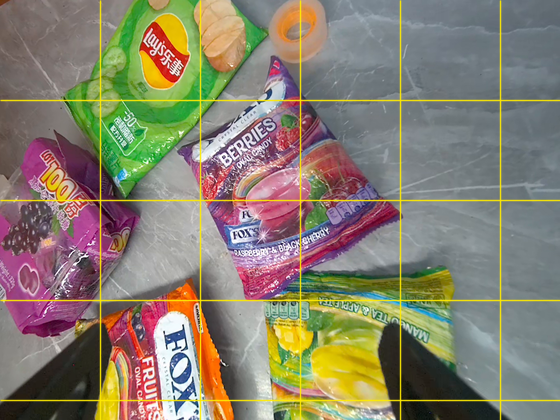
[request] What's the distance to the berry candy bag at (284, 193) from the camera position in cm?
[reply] 22.0 cm
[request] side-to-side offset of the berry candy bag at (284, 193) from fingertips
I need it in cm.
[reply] 3.5 cm right
